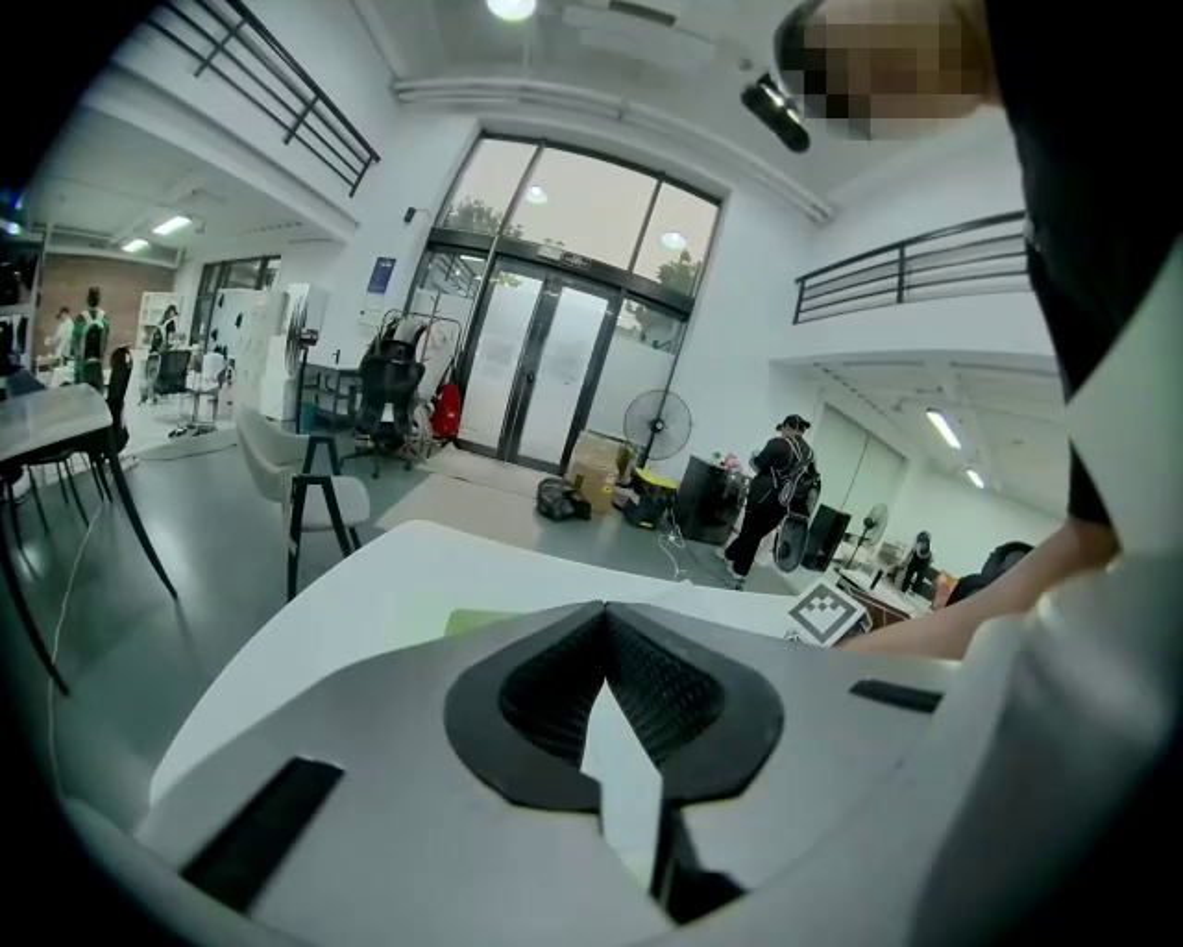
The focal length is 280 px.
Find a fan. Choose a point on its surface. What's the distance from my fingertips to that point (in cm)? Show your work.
Where the fingertips would meet: pixel (618, 597), depth ~ 11.0 cm
Fan: pixel (658, 415), depth ~ 304.5 cm
Forward = object depth - fingertip depth = 304.5 - 11.0 = 293.5 cm
Right of the fingertips ~ 65.8 cm
Down from the fingertips ~ -65.9 cm
Total distance = sqrt(forward**2 + right**2 + down**2) = sqrt(293.5**2 + 65.8**2 + (-65.9)**2) = 307.9 cm
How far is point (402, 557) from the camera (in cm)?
38.7
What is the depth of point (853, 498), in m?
3.979
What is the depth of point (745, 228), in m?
2.703
